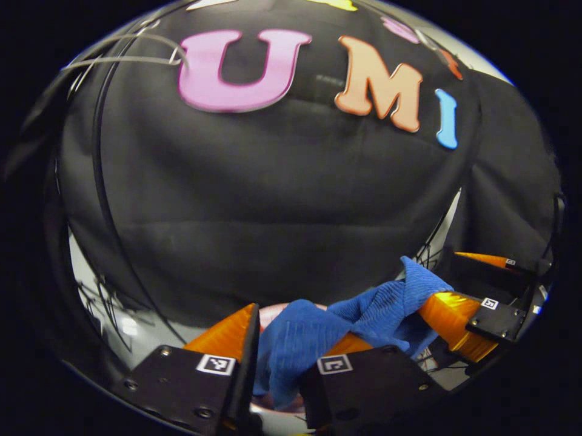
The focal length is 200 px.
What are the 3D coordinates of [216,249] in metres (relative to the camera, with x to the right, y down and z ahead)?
(-0.212, 0.101, 0.515)

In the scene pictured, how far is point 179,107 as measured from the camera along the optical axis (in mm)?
309

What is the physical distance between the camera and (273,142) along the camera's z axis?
16.04 inches

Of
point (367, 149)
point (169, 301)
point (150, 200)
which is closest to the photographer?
point (150, 200)

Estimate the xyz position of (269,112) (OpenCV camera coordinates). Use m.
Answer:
(-0.042, -0.266, 0.368)

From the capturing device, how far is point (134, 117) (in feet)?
0.915

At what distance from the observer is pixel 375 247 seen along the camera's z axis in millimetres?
658

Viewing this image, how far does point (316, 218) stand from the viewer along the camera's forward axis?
53.8 centimetres

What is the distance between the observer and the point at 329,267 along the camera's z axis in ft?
2.109

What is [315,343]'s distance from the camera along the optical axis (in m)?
0.085

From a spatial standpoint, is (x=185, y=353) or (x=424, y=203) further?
(x=424, y=203)

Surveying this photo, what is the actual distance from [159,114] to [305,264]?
0.636 meters

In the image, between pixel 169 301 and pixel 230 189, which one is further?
pixel 169 301

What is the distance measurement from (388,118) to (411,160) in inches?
7.11

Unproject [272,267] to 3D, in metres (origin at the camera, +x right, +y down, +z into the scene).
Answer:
(-0.057, 0.177, 0.589)

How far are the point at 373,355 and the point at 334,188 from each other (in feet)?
1.551

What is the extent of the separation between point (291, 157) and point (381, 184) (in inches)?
11.64

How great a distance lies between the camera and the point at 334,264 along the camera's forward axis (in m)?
0.643

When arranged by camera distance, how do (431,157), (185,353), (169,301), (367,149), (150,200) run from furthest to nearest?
(169,301), (431,157), (367,149), (150,200), (185,353)

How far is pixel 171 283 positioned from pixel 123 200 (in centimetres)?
36.4

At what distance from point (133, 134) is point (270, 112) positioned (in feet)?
1.088

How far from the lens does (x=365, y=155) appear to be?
0.476 meters

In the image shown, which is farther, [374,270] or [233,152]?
[374,270]
